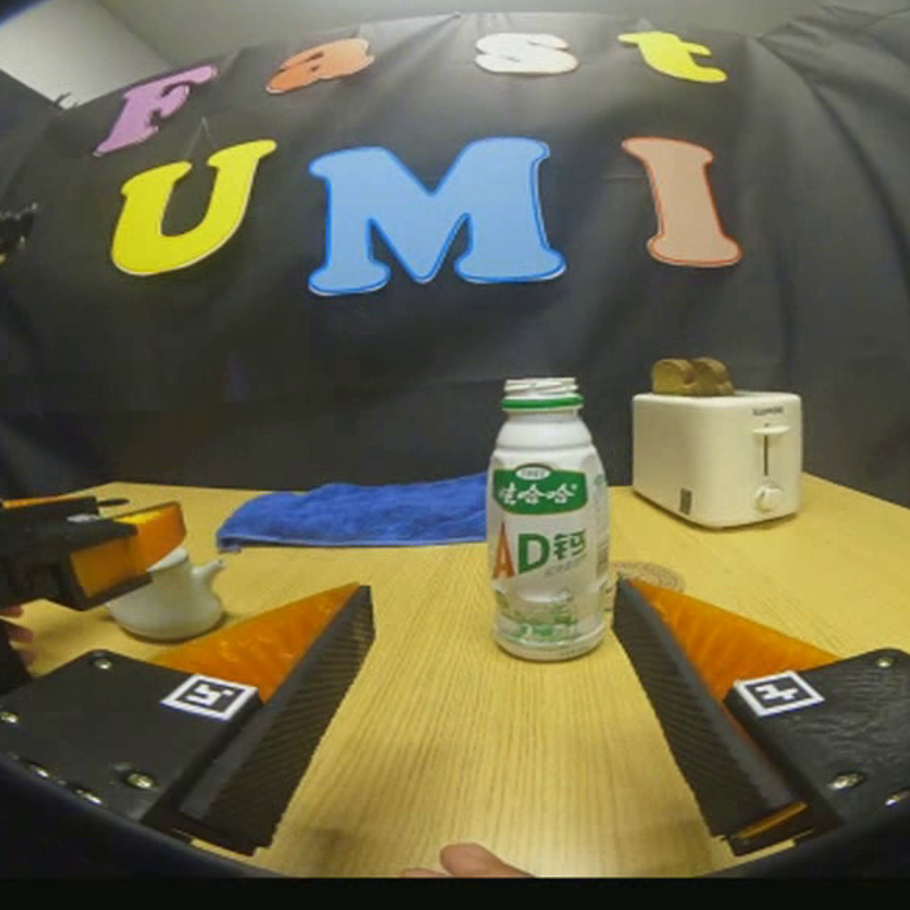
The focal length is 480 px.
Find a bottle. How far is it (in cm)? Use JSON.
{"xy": [547, 481], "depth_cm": 21.7}
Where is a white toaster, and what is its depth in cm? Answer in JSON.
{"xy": [715, 458], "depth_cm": 41.3}
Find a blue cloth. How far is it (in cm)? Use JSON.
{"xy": [344, 513], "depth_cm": 49.1}
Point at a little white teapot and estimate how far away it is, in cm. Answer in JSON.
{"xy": [170, 612], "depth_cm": 23.4}
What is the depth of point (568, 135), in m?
0.568
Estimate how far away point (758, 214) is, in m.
0.568
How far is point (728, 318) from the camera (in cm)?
61.0
